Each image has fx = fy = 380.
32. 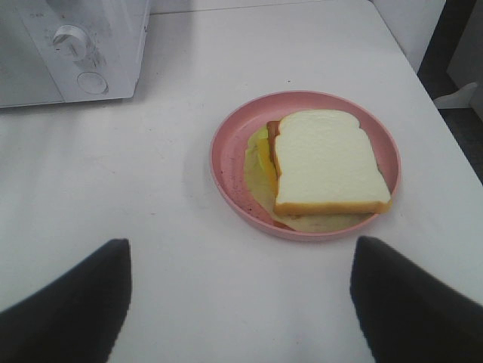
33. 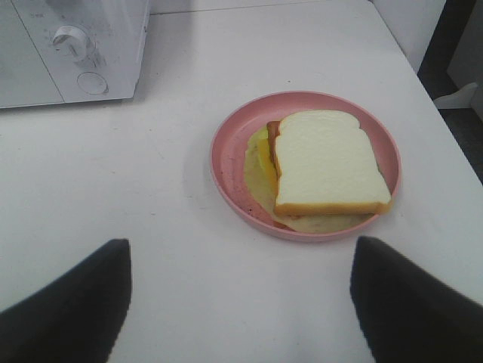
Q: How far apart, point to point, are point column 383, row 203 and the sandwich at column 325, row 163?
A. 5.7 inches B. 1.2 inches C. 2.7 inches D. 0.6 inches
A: C. 2.7 inches
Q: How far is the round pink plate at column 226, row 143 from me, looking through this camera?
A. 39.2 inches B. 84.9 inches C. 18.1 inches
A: C. 18.1 inches
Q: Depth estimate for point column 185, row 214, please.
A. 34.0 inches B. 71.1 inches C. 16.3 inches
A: C. 16.3 inches
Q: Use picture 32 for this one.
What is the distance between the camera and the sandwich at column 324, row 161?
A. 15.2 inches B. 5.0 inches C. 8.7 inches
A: A. 15.2 inches
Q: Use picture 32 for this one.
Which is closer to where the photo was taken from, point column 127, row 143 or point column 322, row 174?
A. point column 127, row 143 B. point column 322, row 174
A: B. point column 322, row 174
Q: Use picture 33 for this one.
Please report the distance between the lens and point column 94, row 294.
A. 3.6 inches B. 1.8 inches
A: A. 3.6 inches
